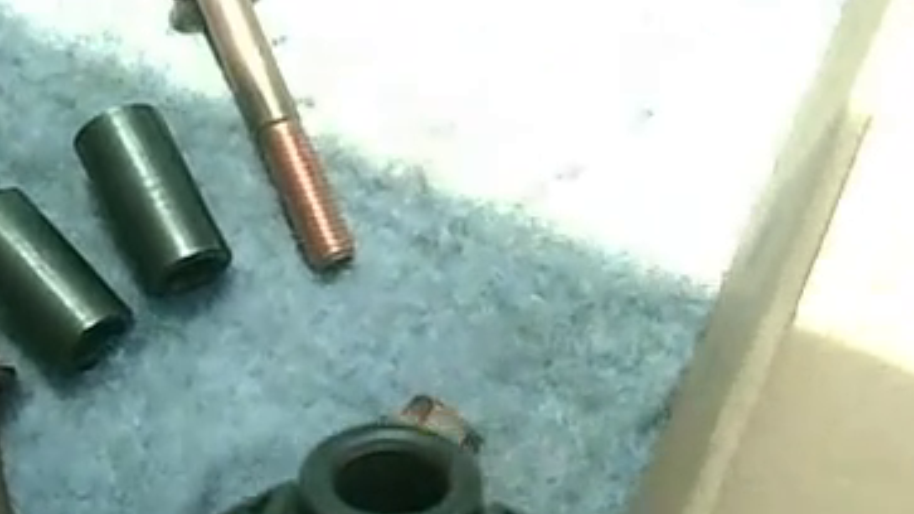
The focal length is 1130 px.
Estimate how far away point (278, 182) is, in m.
0.222
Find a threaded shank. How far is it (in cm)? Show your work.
Position in the image: (293, 162)
Edge pixels: (275, 122), (335, 266)
Size in the image = sqrt((335 - 275)^2 + (266 - 122)^2) = 156 px
True size: about 3.1 cm
Distance = focal length * true size / size in the image = 1130 * 3.1 / 156 = 22.5 cm
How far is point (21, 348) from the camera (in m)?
0.217
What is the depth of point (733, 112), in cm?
23.2
